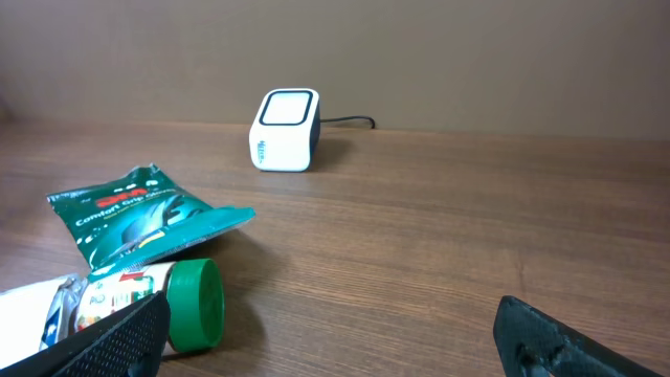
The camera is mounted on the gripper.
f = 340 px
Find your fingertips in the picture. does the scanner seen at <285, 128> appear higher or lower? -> higher
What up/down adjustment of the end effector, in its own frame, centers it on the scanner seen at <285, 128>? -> 5.1 cm down
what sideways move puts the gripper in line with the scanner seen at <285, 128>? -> 6.8 cm to the left
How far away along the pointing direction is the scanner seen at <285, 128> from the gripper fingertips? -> 39.4 cm
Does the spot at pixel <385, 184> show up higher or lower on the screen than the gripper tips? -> higher
